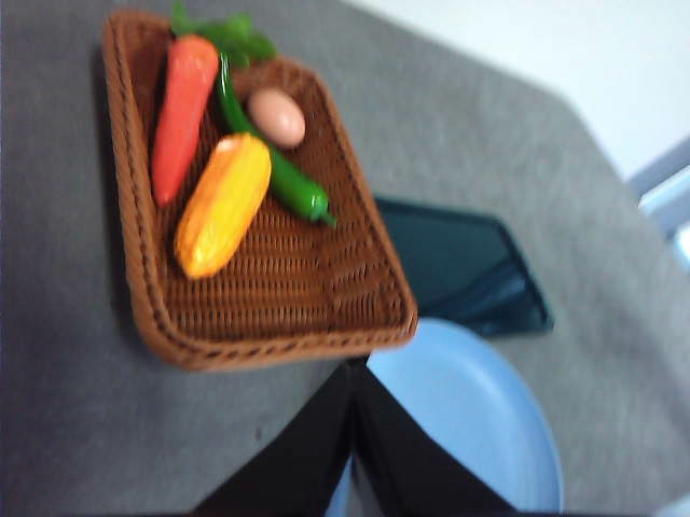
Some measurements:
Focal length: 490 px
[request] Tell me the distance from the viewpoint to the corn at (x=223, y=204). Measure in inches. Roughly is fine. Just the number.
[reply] 13
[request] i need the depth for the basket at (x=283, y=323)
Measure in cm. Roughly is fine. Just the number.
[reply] 36
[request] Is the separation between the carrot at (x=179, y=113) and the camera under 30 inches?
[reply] Yes
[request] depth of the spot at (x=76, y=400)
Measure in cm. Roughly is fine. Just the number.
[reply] 28
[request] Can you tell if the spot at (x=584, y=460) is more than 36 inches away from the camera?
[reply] No
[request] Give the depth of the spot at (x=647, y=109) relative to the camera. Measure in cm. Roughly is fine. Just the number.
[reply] 125
